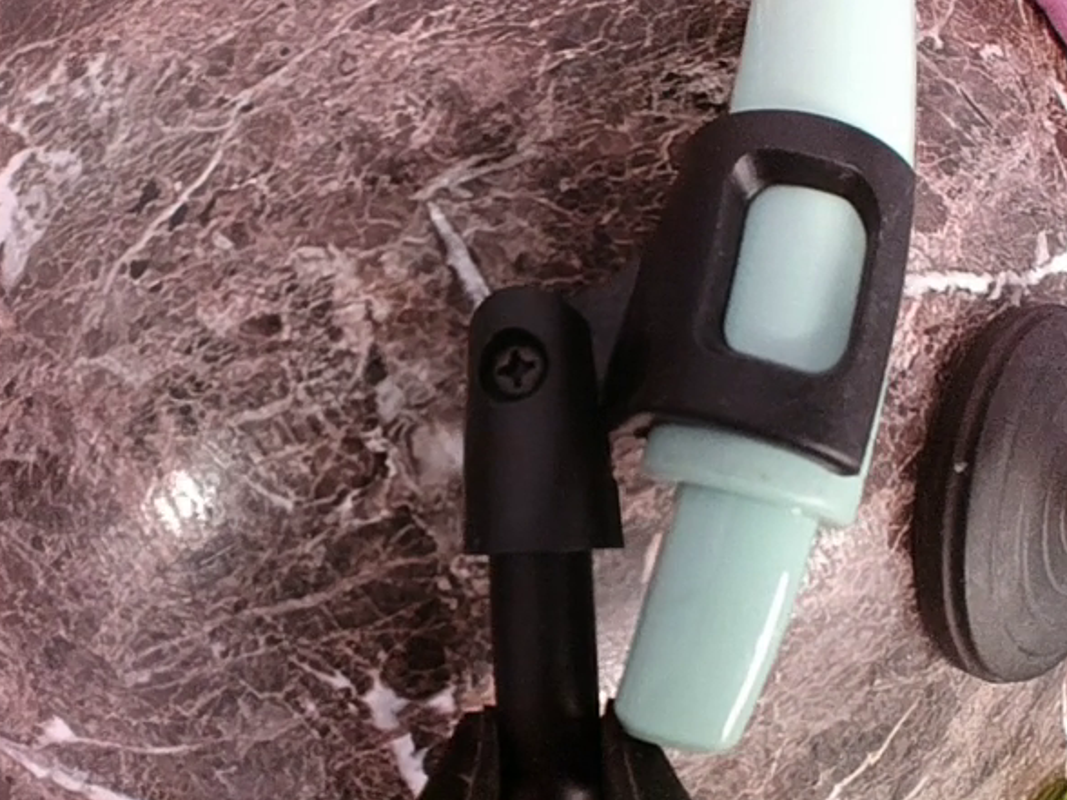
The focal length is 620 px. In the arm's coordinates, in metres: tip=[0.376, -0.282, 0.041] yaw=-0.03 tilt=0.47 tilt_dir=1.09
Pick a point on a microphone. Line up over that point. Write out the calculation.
Microphone: pixel (830, 44)
Where the gripper would land: (525, 674)
Offset right in the picture ≈ 0.038 m
Offset up in the picture ≈ 0.106 m
Picture right, in the arm's axes = (cos(yaw), sin(yaw)) = (cos(-0.03), sin(-0.03)) = (1.000, -0.030)
Picture up, in the arm's axes = (-sin(yaw), cos(yaw)) = (0.030, 1.000)
Move = offset right * picture right + offset up * picture up = 0.038 * (1.000, -0.030) + 0.106 * (0.030, 1.000) = (0.041, 0.105) m
New position = tip + move = (0.376, -0.282) + (0.041, 0.105) = (0.417, -0.177) m
Distance to move = sqrt(0.041^2 + 0.105^2) = 0.113 m
Lined up before the move (within 0.02 m)? 0.113 >= 0.02, so no
